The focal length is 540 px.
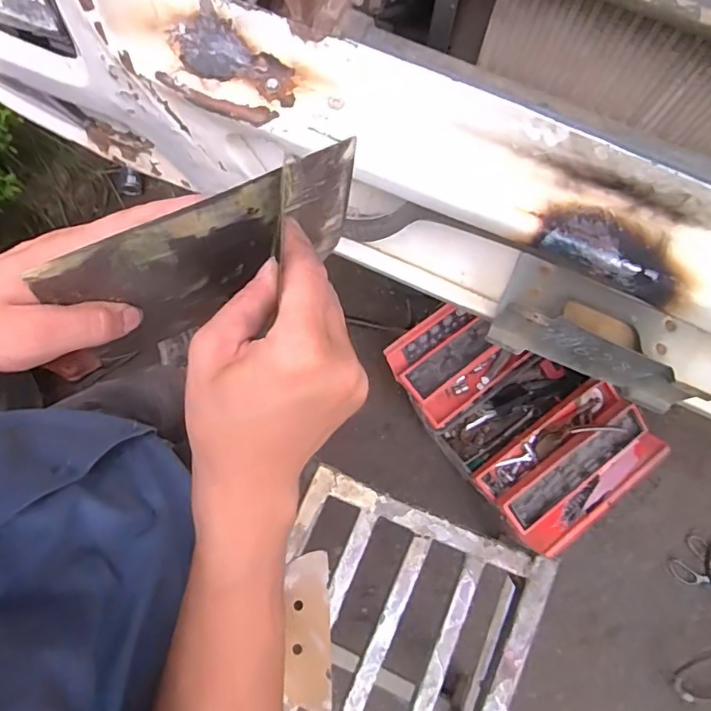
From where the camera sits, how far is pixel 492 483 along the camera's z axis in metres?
1.429

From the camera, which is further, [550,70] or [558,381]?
[558,381]

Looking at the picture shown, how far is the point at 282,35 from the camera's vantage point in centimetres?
60.0

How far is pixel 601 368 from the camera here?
0.813 meters

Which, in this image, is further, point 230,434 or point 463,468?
point 463,468

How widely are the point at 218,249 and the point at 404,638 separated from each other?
1.345m

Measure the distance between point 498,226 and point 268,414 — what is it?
468mm

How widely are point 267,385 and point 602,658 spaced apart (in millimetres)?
1569

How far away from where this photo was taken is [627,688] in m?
1.383

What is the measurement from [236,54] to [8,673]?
25.23 inches

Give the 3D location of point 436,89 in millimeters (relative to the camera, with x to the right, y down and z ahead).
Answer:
(87, -284, 579)

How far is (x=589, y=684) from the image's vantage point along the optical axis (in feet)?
4.591

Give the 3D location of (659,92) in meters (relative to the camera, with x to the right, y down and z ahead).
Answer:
(0.327, -0.283, 0.586)

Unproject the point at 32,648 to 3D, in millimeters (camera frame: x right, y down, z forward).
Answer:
(-144, 131, 242)

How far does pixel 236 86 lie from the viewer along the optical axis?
63.4 centimetres

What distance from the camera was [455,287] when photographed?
0.864 meters

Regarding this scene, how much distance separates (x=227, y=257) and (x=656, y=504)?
5.061 ft

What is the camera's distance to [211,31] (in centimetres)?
63.6

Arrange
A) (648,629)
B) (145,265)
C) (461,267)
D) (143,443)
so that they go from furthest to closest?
1. (648,629)
2. (461,267)
3. (143,443)
4. (145,265)

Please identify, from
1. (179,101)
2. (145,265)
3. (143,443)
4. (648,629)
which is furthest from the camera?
(648,629)

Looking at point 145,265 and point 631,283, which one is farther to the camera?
point 631,283

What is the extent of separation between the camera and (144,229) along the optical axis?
27.3 centimetres

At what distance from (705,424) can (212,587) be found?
1.623 meters
